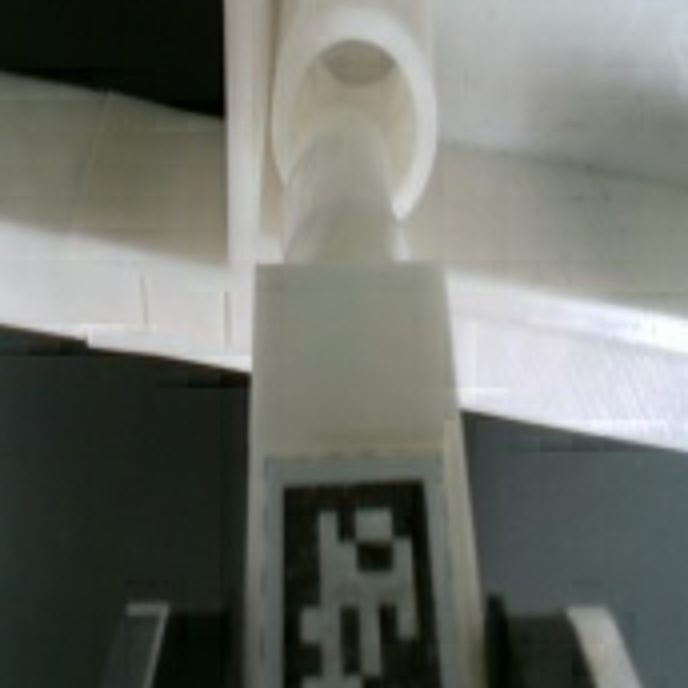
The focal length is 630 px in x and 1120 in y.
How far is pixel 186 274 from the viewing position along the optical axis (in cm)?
14.6

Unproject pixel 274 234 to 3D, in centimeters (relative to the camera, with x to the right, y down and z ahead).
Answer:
(-1.6, -1.4, 14.0)

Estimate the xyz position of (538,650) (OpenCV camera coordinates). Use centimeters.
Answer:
(2.3, 2.0, 7.5)

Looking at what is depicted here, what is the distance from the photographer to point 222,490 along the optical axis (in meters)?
0.238

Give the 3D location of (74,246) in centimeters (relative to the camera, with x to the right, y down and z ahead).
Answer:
(-6.2, -1.3, 14.3)

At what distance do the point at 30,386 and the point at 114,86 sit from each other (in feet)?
0.291

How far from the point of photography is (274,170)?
0.137 meters

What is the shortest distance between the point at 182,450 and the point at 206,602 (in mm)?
63

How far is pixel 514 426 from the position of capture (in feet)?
0.698

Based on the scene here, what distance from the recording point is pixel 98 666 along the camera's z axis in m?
0.309

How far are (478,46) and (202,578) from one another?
0.583 feet

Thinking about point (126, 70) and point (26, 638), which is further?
point (26, 638)

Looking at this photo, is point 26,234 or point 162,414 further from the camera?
point 162,414

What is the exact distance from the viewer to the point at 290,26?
12.3 centimetres

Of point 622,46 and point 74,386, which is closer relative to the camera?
point 622,46

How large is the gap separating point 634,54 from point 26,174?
142mm

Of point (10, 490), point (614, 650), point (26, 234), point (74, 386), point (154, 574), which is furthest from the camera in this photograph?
point (154, 574)

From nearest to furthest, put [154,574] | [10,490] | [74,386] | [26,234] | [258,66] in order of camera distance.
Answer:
1. [258,66]
2. [26,234]
3. [74,386]
4. [10,490]
5. [154,574]

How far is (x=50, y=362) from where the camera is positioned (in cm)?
21.0

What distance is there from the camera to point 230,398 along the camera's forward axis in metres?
0.214

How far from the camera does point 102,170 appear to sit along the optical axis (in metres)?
0.151

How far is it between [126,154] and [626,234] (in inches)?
4.77

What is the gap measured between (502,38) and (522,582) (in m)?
0.148
